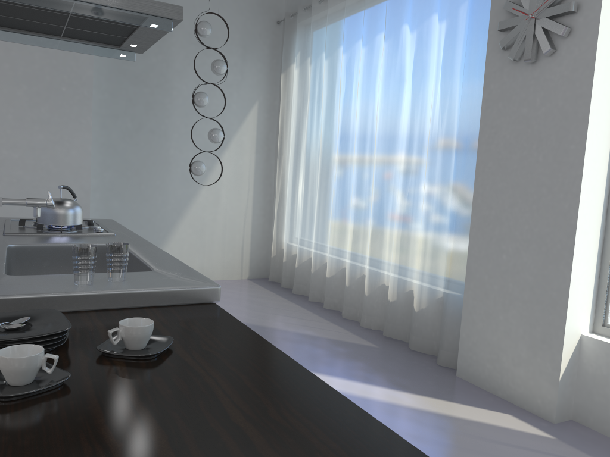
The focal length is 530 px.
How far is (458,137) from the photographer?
3652 mm

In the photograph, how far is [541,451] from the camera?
262 cm

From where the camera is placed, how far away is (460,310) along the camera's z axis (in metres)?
3.66

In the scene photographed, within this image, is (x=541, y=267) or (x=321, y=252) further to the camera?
(x=321, y=252)

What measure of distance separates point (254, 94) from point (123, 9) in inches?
146

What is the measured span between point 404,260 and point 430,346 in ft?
2.25

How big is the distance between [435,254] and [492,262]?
62cm

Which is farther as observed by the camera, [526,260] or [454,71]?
[454,71]

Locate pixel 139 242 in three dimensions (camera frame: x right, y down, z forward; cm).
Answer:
(-81, 7, 258)

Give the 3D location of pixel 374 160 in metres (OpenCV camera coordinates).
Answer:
(0.60, -0.59, 4.56)

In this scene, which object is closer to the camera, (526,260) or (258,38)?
(526,260)

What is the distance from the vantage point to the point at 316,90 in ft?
17.9

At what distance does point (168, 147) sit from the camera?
19.0 ft

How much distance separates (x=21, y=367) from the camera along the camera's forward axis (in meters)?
0.96

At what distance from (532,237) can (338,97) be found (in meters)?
2.64

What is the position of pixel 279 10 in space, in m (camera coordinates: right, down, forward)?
(-0.31, -2.58, 6.23)

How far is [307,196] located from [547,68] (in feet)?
9.73

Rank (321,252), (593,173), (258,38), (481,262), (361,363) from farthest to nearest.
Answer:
(258,38) > (321,252) > (361,363) > (481,262) > (593,173)

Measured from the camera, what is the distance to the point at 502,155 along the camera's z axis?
3.26 meters

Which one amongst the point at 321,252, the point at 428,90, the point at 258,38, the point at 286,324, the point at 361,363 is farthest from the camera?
the point at 258,38

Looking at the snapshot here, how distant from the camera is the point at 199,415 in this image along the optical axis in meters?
0.92

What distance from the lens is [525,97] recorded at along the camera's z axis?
10.2 feet

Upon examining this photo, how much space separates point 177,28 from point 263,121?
1.39 m
